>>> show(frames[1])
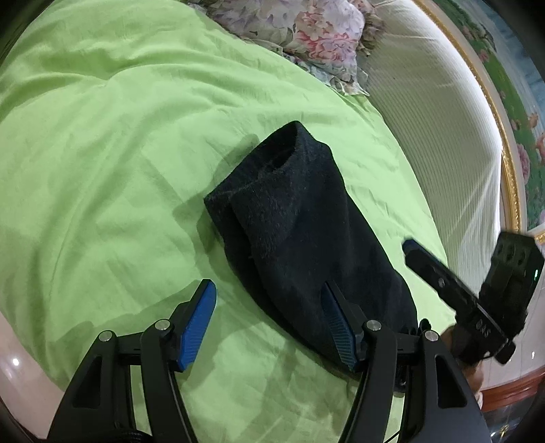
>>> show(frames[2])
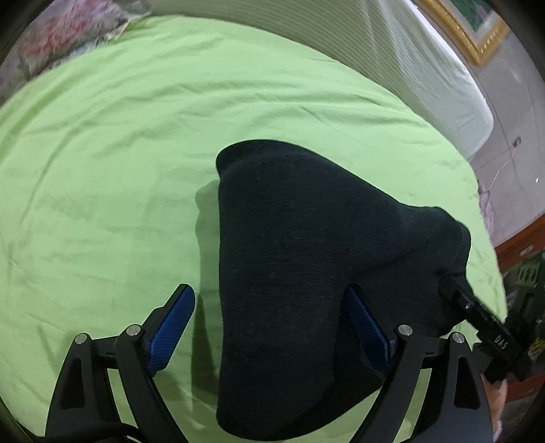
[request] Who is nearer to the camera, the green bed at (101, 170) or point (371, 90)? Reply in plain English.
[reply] The green bed at (101, 170) is the nearer one.
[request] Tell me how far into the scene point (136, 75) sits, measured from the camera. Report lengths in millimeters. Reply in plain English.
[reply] It's 155 mm away.
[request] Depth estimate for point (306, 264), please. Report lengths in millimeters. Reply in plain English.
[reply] Estimated at 100 mm.
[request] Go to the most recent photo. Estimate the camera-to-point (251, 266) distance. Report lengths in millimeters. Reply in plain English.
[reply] Roughly 100 mm from the viewpoint.
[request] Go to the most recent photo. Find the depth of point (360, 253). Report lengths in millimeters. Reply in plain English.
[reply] 107 mm, roughly.
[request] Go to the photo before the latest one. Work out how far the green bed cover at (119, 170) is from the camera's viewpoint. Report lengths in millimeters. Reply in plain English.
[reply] Maybe 111 mm.
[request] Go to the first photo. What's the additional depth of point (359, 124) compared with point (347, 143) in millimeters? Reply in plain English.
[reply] My estimate is 75 mm.
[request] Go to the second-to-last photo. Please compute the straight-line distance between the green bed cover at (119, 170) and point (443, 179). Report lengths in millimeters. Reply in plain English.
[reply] It comes to 705 mm.
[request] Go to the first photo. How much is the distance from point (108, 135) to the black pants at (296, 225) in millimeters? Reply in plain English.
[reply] I'd say 162 mm.
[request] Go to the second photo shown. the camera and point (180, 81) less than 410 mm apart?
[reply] Yes
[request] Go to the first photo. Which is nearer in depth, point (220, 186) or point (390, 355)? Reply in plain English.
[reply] That's point (390, 355).
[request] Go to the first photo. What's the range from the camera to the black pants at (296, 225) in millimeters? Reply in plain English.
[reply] Close to 162 mm.
